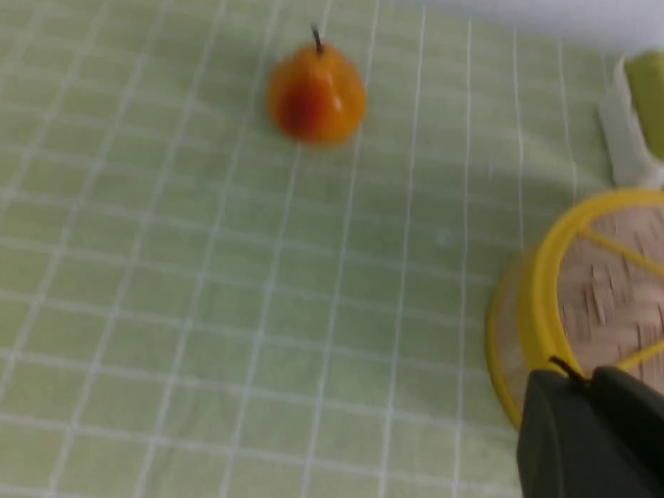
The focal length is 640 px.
Not the pixel distance, the real one: how far is pixel (355, 352) from the lid near (644, 289)?
Answer: 18.7 centimetres
Quick check: how far is pixel (37, 258) from pixel (404, 212)?
Answer: 27.4 centimetres
Say the depth of the lid near (644, 289).
Answer: 38.0 centimetres
Distance of pixel (404, 212) from the lens?
Answer: 52.0 centimetres
Could you work out the distance between pixel (622, 284) and pixel (90, 78)?
Answer: 42.2 centimetres
Pixel (184, 361) from pixel (140, 438), distance?
Answer: 5.5 centimetres
how far away is pixel (37, 258) from the camera in this shot
Answer: 43.4 centimetres
